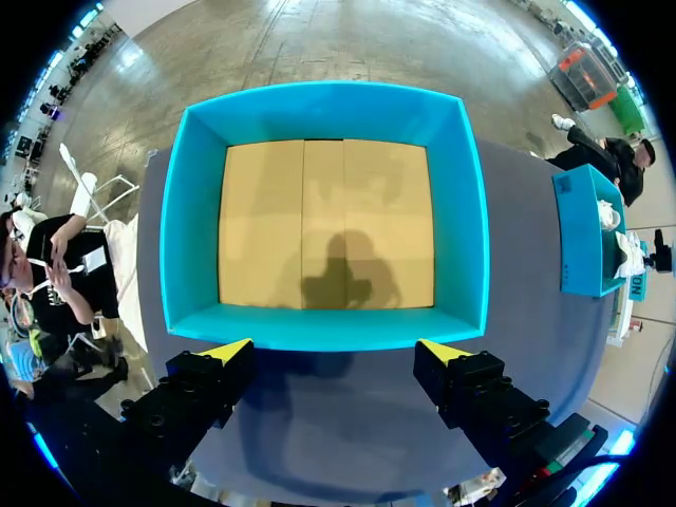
Relative to the camera, is point (457, 250) farther off than point (155, 311)? nope
From the camera, how far is point (512, 303)? 34 cm
Compute the depth of point (333, 304) in camera coordinates. 34 cm
Is it more than 60 cm from the camera to point (464, 228)? nope
